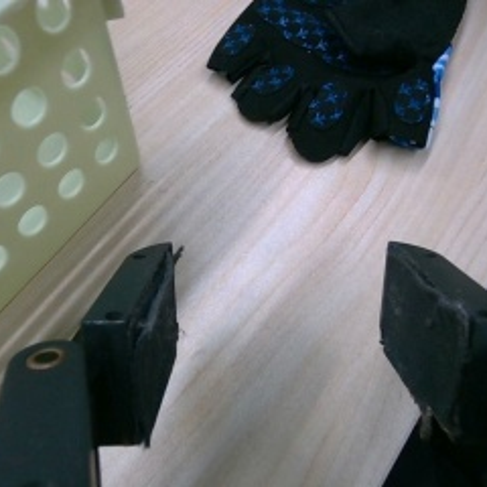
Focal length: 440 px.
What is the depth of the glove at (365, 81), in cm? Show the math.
Actual span ≈ 7.8 cm
Opposite edges: (232, 81), (439, 81)
Span in the image = 439 − 232 = 207 px
Depth = focal length × actual span / span in the image = 440 × 7.8 / 207 = 16.6 cm
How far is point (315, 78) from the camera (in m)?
0.167
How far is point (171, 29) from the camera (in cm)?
19.1
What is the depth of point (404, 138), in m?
0.155
